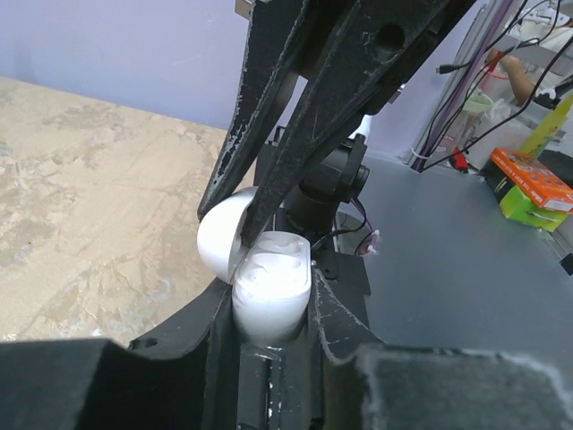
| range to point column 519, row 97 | 0.777 m. |
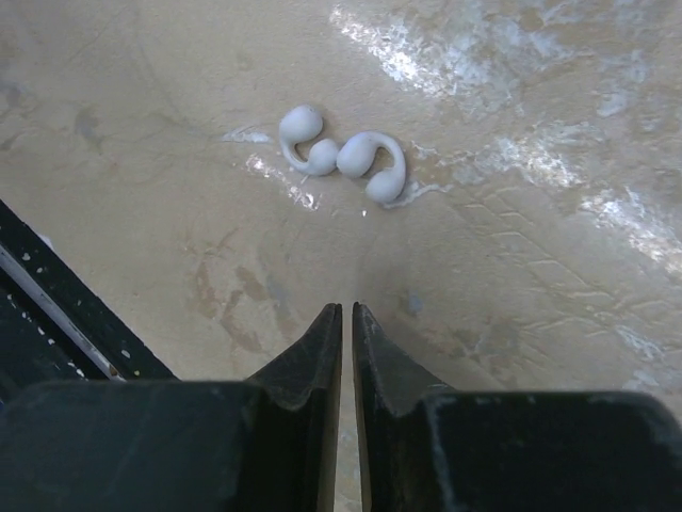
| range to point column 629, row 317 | 0.144 m. |
